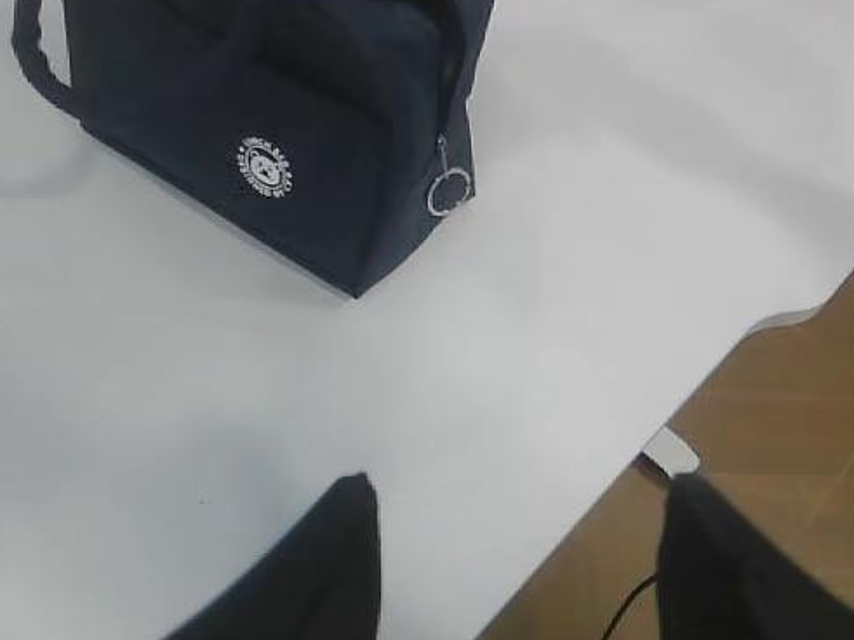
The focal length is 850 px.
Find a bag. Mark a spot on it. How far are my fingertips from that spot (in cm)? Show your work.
Where the fingertips would meet: at (524, 562), depth ≈ 12.0 cm
Bag: at (282, 66), depth ≈ 39.5 cm
Ahead = object depth - fingertip depth = 39.5 - 12.0 = 27.5 cm
Right of the fingertips ≈ -10.5 cm
Down from the fingertips ≈ -14.7 cm
Total distance = √(ahead² + right² + down²) = √(27.5² + (-10.5)² + (-14.7)²) = 32.9 cm
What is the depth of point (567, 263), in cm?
53.4
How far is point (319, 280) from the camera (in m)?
0.495
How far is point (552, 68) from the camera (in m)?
0.637
